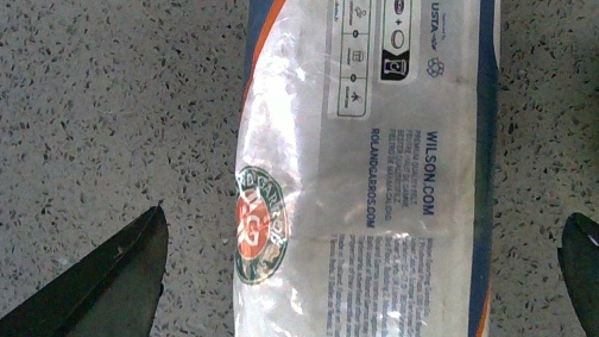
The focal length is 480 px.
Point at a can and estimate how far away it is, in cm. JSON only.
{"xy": [367, 129], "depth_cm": 10.8}
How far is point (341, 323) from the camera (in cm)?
10.8
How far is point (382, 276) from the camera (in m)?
0.108
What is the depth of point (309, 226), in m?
0.111
